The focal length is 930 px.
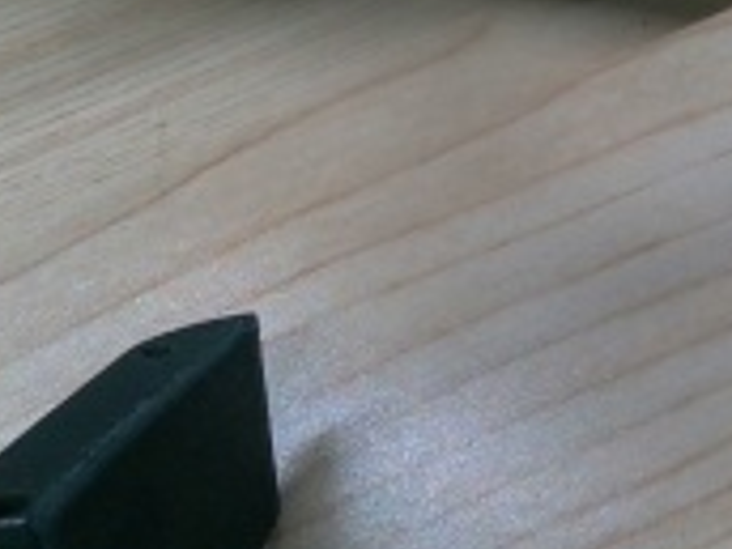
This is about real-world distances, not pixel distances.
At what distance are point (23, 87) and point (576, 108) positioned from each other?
8.8 centimetres

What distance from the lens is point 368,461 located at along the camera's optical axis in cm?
12.3

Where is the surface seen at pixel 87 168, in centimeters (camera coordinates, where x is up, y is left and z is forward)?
(1.6, 4.1, 15.3)

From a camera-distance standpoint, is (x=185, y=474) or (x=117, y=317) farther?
(x=117, y=317)

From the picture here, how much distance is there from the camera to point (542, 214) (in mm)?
138

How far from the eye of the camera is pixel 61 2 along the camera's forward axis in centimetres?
17.3

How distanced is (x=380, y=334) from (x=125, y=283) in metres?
0.037

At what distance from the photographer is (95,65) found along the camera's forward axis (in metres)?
0.164

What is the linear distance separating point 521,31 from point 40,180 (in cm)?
7.9

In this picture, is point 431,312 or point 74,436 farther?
point 431,312

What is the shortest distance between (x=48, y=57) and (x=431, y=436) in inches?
3.62

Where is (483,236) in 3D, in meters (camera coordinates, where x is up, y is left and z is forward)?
(0.006, -0.018, 0.138)

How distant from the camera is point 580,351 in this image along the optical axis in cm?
12.7

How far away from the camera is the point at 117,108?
0.158 meters

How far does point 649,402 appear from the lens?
12.2cm

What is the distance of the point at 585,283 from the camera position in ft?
0.434

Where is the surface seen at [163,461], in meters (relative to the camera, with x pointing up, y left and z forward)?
(-0.015, 0.016, 0.079)

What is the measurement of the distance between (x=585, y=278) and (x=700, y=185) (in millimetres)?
24

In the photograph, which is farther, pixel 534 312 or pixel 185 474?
pixel 534 312

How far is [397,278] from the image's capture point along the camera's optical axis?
13.7cm

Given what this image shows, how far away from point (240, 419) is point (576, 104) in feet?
0.269
